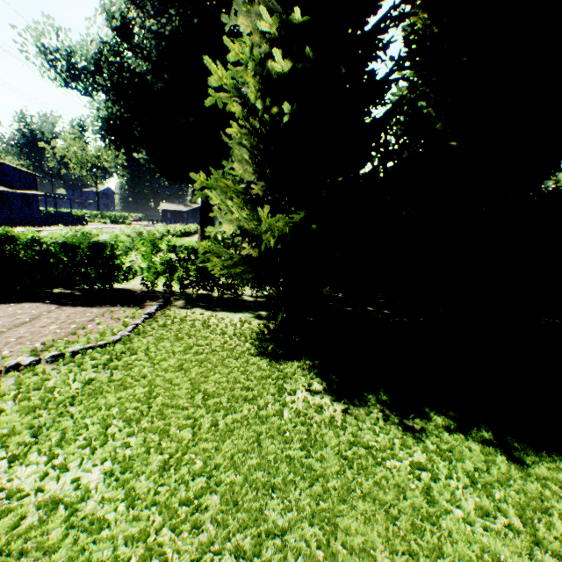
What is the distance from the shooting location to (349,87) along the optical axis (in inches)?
205

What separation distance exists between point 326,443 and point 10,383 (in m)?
4.55

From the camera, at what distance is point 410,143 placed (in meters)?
6.86

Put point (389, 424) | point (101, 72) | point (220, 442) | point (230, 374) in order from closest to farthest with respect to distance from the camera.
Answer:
1. point (220, 442)
2. point (389, 424)
3. point (230, 374)
4. point (101, 72)

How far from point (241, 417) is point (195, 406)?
677mm

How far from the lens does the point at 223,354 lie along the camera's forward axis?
527 centimetres

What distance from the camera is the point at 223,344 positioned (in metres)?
5.65

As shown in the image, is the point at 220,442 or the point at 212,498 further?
the point at 220,442

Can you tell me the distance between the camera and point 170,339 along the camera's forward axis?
18.9ft

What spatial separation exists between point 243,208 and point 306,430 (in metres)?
4.05

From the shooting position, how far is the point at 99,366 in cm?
469

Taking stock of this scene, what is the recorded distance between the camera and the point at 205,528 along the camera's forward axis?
7.68 ft

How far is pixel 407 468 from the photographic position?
3.06 meters

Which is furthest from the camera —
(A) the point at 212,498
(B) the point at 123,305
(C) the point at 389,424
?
(B) the point at 123,305

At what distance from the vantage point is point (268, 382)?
4.44 meters

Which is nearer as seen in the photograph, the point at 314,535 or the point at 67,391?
the point at 314,535

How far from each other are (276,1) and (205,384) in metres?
6.94

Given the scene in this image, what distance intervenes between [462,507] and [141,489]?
9.85ft

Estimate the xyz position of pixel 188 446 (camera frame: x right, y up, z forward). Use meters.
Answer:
(-1.04, -1.85, 3.14)

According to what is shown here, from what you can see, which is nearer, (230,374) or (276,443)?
(276,443)

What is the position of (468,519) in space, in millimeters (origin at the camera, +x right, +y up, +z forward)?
(1677, -2133, 2514)

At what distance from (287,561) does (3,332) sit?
22.3 ft

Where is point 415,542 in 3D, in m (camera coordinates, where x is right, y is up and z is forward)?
(1.12, -2.17, 2.33)
